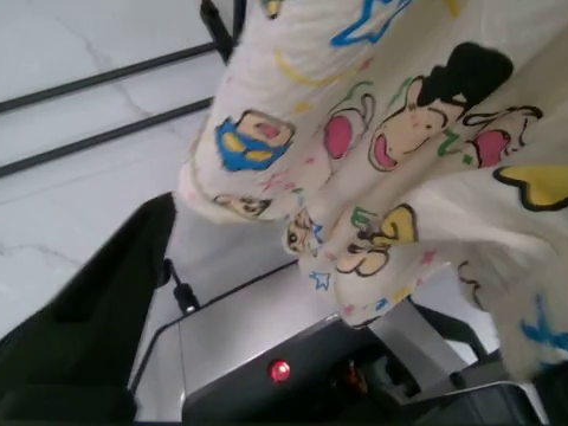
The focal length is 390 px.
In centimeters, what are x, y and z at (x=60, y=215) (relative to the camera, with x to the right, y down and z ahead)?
(-43.9, 0.6, 75.7)

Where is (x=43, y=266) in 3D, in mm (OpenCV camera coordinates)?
(-454, 102, 723)

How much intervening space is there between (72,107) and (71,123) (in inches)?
1.60

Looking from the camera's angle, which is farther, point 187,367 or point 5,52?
point 5,52

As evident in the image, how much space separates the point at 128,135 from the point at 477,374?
30.65 inches

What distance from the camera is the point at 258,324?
0.502 metres

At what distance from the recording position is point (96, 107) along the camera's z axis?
2.756 ft

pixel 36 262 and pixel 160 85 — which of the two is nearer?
pixel 36 262

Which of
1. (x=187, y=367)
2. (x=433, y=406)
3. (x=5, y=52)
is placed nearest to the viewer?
(x=433, y=406)

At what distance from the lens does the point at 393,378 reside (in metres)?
0.538

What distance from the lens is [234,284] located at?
2.509 feet

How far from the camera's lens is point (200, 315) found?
0.495 m

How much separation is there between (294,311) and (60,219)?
0.525 meters

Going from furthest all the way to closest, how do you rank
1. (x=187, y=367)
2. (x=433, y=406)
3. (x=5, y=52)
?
(x=5, y=52), (x=187, y=367), (x=433, y=406)

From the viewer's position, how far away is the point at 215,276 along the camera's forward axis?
0.768 meters

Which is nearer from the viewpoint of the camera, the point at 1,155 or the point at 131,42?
the point at 1,155

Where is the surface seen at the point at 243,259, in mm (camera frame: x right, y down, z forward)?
(-82, 96, 787)

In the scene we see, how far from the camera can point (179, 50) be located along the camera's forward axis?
0.921m

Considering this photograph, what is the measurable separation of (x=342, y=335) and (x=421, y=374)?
4.80 inches

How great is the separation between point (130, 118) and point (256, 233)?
37.8 cm

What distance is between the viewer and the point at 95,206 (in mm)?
774

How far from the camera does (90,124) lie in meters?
0.826

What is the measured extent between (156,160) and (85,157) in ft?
0.471
